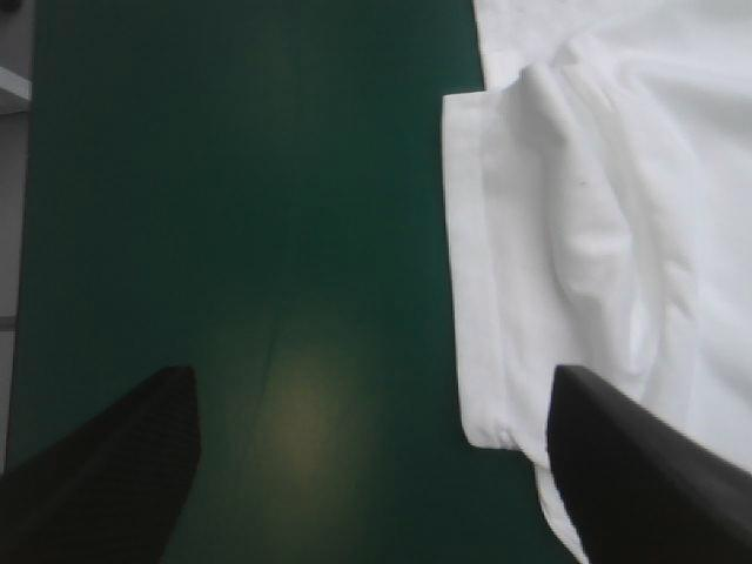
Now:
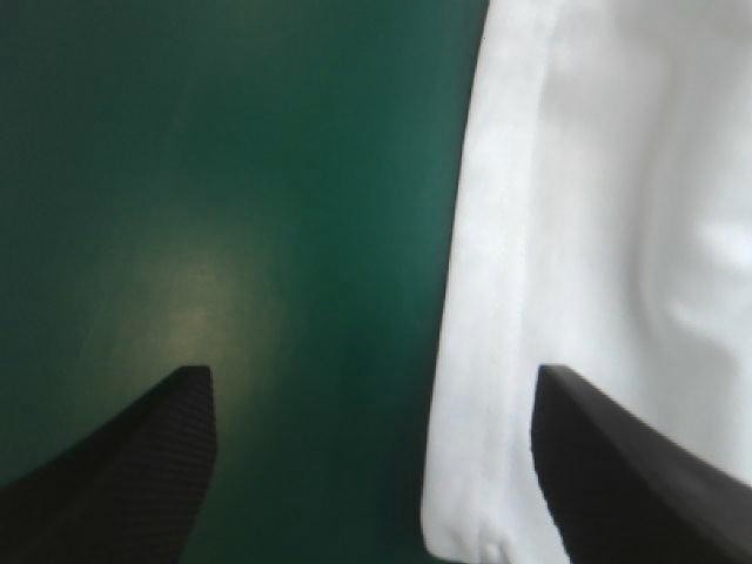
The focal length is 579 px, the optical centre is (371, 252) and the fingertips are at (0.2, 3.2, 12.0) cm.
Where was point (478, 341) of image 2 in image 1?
[477, 325]
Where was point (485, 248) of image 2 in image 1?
[470, 273]
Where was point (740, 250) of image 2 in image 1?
[591, 246]
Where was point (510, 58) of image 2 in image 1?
[460, 168]
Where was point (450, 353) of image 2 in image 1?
[462, 334]
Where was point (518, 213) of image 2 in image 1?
[484, 251]
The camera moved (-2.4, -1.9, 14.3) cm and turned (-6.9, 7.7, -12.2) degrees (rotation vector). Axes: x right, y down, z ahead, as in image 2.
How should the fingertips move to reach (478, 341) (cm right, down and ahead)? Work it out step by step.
In image 1: (477, 325)
Lens distortion: small
With the camera's turn undone = (477, 325) rotated by (6.9, -7.7, 12.2) degrees = (388, 267)
Parallax in x = 388 - 478 = -90 px
Pixels from centre = 388 - 371 = 17 px
Depth = (focal length × move right - pixels from centre × move ahead) / parallax = (579 × (-2.4) - 17 × 14.3) / (-90) = (-1389.6 - 243.1) / (-90) = -1632.7 / (-90) = 18.1 cm
Right of the camera = (x - centre x) × depth / focal length = (478 - 371) × 18.1 / 579 = 3.3 cm
Down from the camera = (y - centre y) × depth / focal length = (341 - 252) × 18.1 / 579 = 2.8 cm
Offset = (right, down, depth) - fingertips = (3.3, 2.8, 18.1) - (0.2, 3.2, 12.0) = (3.1, -0.4, 6.1) cm
If I closed now, would that point be between the fingertips? no
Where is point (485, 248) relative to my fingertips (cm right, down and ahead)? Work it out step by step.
In image 1: (470, 273)
Lens distortion: small
With the camera's turn undone = (470, 273) rotated by (6.9, -7.7, 12.2) degrees = (393, 216)
Parallax in x = 393 - 485 = -92 px
Pixels from centre = 393 - 371 = 22 px
Depth = (focal length × move right - pixels from centre × move ahead) / parallax = (579 × (-2.4) - 22 × 14.3) / (-92) = (-1389.6 - 314.6) / (-92) = -1704.2 / (-92) = 18.5 cm
Right of the camera = (x - centre x) × depth / focal length = (485 - 371) × 18.5 / 579 = 3.6 cm
Down from the camera = (y - centre y) × depth / focal length = (248 - 252) × 18.5 / 579 = -0.1 cm
Offset = (right, down, depth) - fingertips = (3.6, -0.1, 18.5) - (0.2, 3.2, 12.0) = (3.4, -3.3, 6.5) cm
If I closed now, would that point be between the fingertips? no
